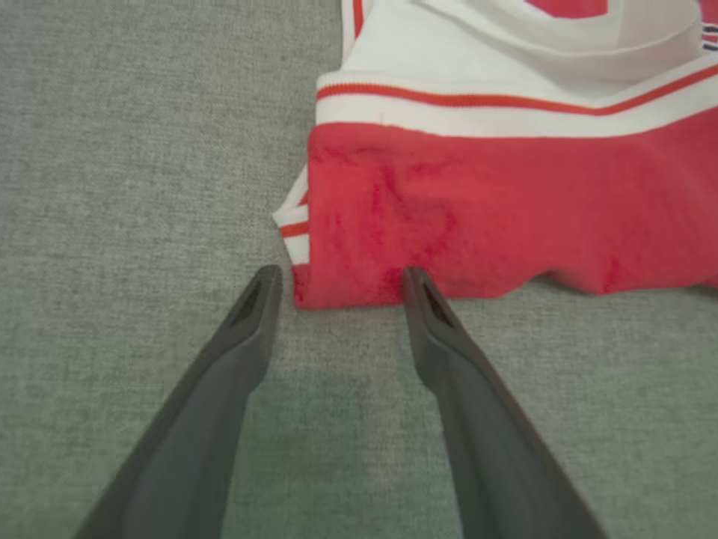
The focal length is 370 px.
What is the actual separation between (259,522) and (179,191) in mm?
91

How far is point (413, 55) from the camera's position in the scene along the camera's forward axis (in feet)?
0.40

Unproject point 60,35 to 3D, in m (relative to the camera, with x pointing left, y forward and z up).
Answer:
(0.098, 0.106, 0.077)

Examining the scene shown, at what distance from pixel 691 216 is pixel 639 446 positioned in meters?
0.07

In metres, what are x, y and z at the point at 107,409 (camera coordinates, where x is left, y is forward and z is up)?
(0.063, 0.086, -0.035)

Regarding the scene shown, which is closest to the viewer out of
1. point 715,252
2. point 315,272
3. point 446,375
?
point 446,375

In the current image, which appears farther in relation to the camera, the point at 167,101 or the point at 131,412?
the point at 167,101

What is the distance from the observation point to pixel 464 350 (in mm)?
78

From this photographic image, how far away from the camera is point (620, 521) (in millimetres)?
112

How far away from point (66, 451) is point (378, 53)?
146mm

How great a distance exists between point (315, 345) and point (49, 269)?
74mm

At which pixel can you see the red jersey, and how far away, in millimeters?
[525,209], 112 millimeters

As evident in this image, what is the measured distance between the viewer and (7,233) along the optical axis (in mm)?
89

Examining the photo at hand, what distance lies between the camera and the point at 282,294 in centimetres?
10.1

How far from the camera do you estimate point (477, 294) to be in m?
0.11

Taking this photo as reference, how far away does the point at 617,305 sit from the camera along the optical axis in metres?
0.12

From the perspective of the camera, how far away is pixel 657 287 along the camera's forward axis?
0.13 metres

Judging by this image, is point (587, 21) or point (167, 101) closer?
point (167, 101)
